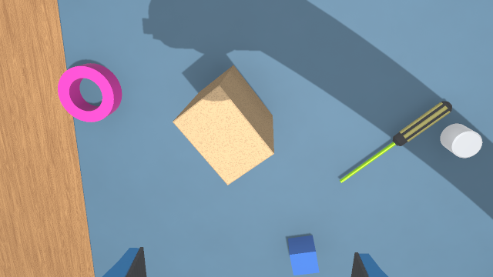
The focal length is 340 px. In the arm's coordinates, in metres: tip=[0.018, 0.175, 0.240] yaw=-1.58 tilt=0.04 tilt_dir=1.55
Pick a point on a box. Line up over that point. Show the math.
Box: at (229, 126)
Where the gripper would land: (262, 93)
Offset right in the image ≈ -0.021 m
Offset up in the image ≈ -0.002 m
Image right, in the arm's axes = (cos(yaw), sin(yaw)) = (cos(-1.58), sin(-1.58)) = (-0.009, -1.000)
Image up, in the arm's axes = (-sin(yaw), cos(yaw)) = (1.000, -0.009)
Move = offset right * image right + offset up * image up = -0.021 * (-0.009, -1.000) + (-0.002) * (1.000, -0.009) = (-0.002, 0.021) m
Target = tip + move = (0.018, 0.175) + (-0.002, 0.021) = (0.016, 0.196) m
Distance to move = sqrt((-0.002)^2 + 0.021^2) = 0.021 m
Lined up already (within 0.02 m)? 0.021 >= 0.02, so no
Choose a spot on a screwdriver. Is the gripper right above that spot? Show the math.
Screwdriver: at (410, 131)
Where the gripper would land: (262, 93)
Offset right in the image ≈ 0.142 m
Offset up in the image ≈ -0.031 m
Image right, in the arm's axes = (cos(yaw), sin(yaw)) = (cos(-1.58), sin(-1.58)) = (-0.009, -1.000)
Image up, in the arm's axes = (-sin(yaw), cos(yaw)) = (1.000, -0.009)
Move = offset right * image right + offset up * image up = 0.142 * (-0.009, -1.000) + (-0.031) * (1.000, -0.009) = (-0.032, -0.142) m
Target = tip + move = (0.018, 0.175) + (-0.032, -0.142) = (-0.014, 0.033) m
Distance to move = sqrt((-0.032)^2 + (-0.142)^2) = 0.146 m
Lined up (within 0.02 m)? 0.146 >= 0.02, so no
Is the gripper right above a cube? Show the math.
Cube: at (303, 255)
Where the gripper would land: (262, 93)
Offset right in the image ≈ 0.049 m
Offset up in the image ≈ -0.167 m
Image right, in the arm's axes = (cos(yaw), sin(yaw)) = (cos(-1.58), sin(-1.58)) = (-0.009, -1.000)
Image up, in the arm's axes = (-sin(yaw), cos(yaw)) = (1.000, -0.009)
Move = offset right * image right + offset up * image up = 0.049 * (-0.009, -1.000) + (-0.167) * (1.000, -0.009) = (-0.167, -0.047) m
Target = tip + move = (0.018, 0.175) + (-0.167, -0.047) = (-0.149, 0.128) m
Distance to move = sqrt((-0.167)^2 + (-0.047)^2) = 0.173 m
Lined up (within 0.02 m)? 0.173 >= 0.02, so no
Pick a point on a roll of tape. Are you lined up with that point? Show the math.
Roll of tape: at (76, 99)
Where the gripper would land: (262, 93)
Offset right in the image ≈ -0.181 m
Offset up in the image ≈ -0.009 m
Image right, in the arm's axes = (cos(yaw), sin(yaw)) = (cos(-1.58), sin(-1.58)) = (-0.009, -1.000)
Image up, in the arm's axes = (-sin(yaw), cos(yaw)) = (1.000, -0.009)
Move = offset right * image right + offset up * image up = -0.181 * (-0.009, -1.000) + (-0.009) * (1.000, -0.009) = (-0.007, 0.181) m
Target = tip + move = (0.018, 0.175) + (-0.007, 0.181) = (0.011, 0.356) m
Distance to move = sqrt((-0.007)^2 + 0.181^2) = 0.181 m
Lined up (within 0.02 m)? 0.181 >= 0.02, so no
